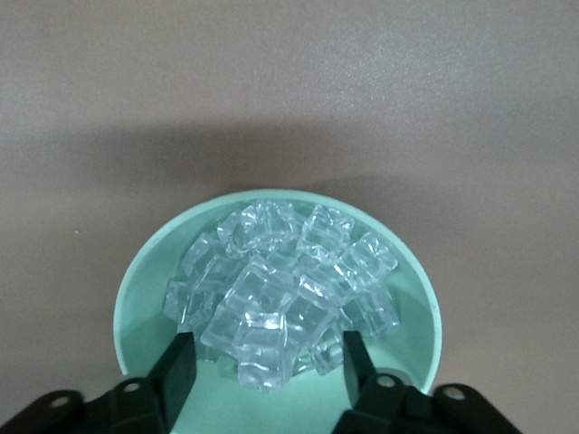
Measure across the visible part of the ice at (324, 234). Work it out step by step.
Actual size ≈ 2.1 cm
Endpoints: (304, 224), (348, 245)
Size in pixels = √((348 - 304)² + (245 - 224)²) = 49 px
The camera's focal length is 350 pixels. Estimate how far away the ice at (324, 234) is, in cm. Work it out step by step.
Depth = focal length × actual size / size in pixels = 350 × 2.1 / 49 = 15.0 cm
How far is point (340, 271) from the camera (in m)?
0.161
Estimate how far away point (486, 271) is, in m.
0.190
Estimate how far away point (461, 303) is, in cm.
19.6
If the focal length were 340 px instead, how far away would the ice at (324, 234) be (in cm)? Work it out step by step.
Depth = focal length × actual size / size in pixels = 340 × 2.1 / 49 = 14.6 cm
